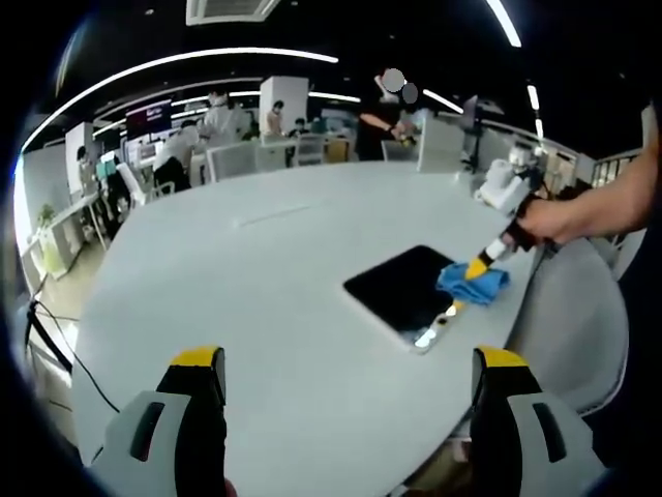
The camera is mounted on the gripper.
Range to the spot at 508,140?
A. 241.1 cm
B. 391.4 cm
B
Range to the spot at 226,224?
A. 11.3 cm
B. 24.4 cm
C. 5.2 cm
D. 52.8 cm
D
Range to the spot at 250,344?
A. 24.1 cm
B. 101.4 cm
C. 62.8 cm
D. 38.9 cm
A
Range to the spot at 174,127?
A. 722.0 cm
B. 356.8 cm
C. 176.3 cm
B
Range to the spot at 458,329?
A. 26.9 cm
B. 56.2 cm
A
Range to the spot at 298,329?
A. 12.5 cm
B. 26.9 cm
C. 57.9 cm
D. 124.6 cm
B
